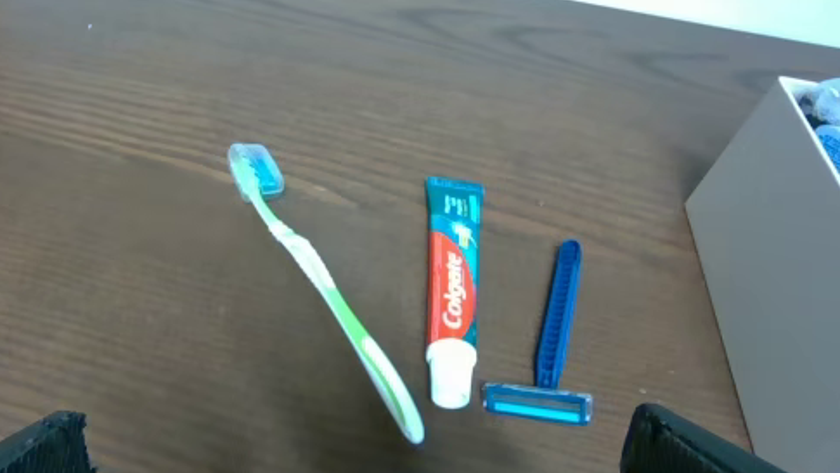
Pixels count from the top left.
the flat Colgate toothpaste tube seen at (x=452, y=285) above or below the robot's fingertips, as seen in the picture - Above.
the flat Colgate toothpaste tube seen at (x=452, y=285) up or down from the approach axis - Down.
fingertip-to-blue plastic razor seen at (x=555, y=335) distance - 199 mm.
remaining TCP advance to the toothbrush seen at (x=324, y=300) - 164 mm.
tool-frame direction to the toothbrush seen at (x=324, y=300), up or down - Down.
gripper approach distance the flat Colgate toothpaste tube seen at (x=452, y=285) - 158 mm.
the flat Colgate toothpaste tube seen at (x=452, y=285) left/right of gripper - Right.
